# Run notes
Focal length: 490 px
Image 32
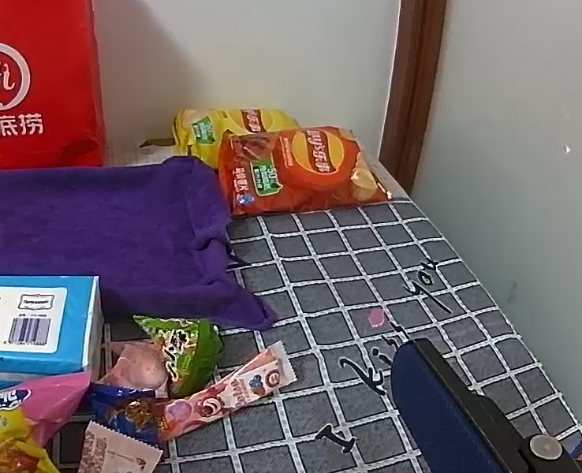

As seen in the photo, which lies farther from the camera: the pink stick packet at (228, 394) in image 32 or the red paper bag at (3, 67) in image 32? the red paper bag
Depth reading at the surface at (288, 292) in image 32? 45.9 cm
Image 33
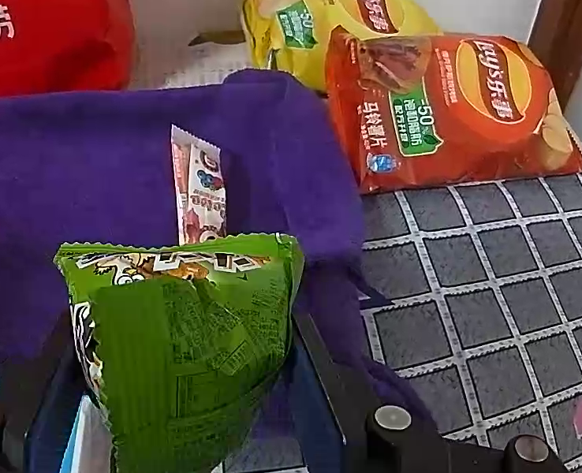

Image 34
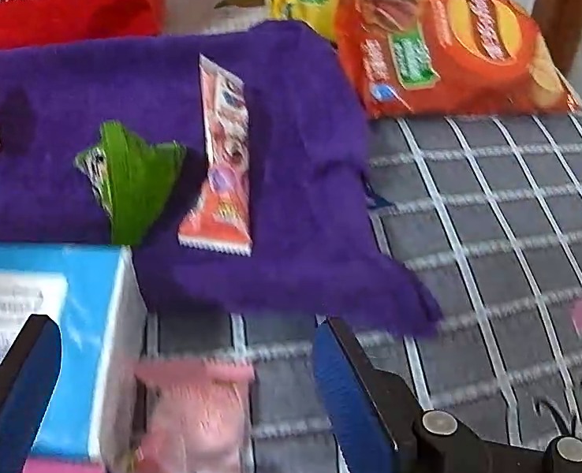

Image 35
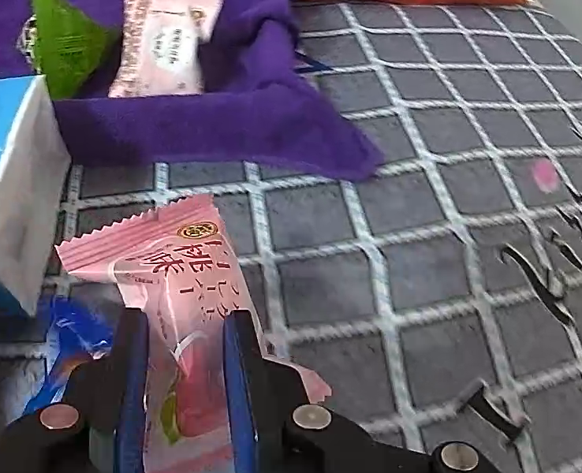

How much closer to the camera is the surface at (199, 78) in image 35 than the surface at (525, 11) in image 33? 25.0 cm
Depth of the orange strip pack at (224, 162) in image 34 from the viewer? 27.0 cm
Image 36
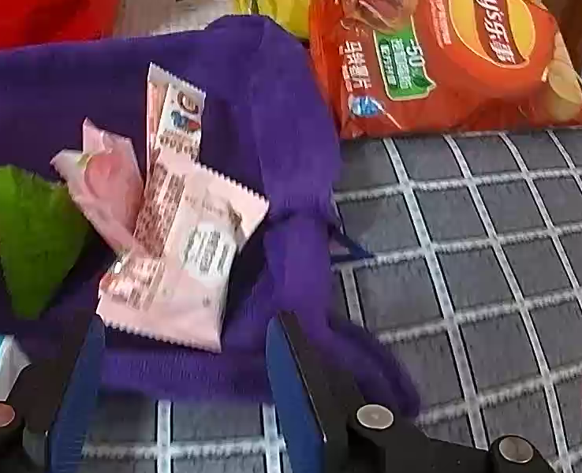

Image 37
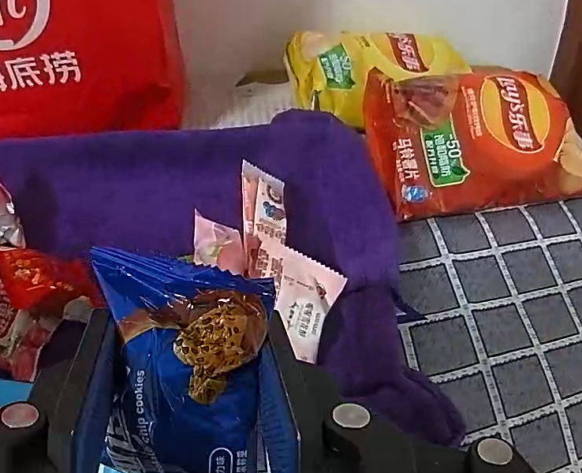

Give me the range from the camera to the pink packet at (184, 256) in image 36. 19.2 cm
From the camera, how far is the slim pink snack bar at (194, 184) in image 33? 24.9 cm
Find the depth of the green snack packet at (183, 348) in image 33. 8.8 cm
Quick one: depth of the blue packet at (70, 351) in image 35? 15.0 cm
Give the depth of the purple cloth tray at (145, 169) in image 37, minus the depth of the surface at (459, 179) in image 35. 11.7 cm
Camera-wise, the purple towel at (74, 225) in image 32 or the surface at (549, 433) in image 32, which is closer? the surface at (549, 433) in image 32
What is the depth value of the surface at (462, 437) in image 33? 21.7 cm
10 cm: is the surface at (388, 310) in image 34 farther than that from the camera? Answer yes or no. yes
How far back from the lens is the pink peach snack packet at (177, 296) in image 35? 11.9 cm
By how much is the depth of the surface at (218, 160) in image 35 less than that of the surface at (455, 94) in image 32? 45.5 cm
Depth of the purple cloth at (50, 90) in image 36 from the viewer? 27.6 cm
